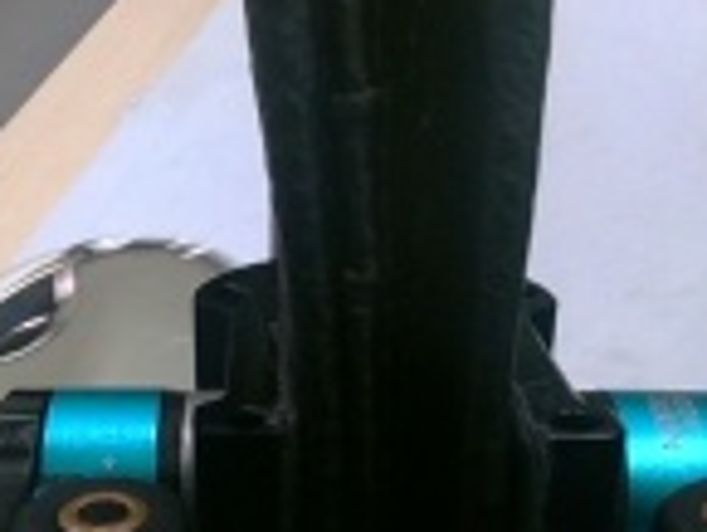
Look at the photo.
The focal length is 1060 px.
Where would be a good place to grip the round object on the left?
By its rim.
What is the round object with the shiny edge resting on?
It is resting on the pale white surface.
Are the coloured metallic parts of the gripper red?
No, they are a bright teal blue.
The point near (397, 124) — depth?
Approximately 7.4 cm
